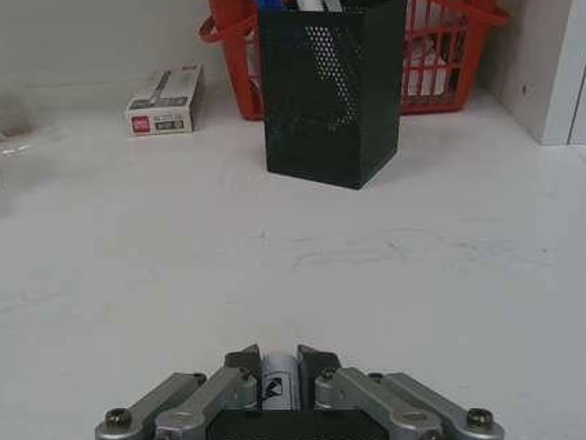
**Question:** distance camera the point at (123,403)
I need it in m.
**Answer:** Around 0.208 m.

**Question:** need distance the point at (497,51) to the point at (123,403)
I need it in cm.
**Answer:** Around 43.8 cm.

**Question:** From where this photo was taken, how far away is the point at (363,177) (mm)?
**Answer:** Around 358 mm.

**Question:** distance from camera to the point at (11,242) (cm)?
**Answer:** Around 31.9 cm.

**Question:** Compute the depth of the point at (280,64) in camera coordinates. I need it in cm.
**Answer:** Around 34.0 cm.

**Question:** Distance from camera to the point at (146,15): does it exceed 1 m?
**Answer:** No.

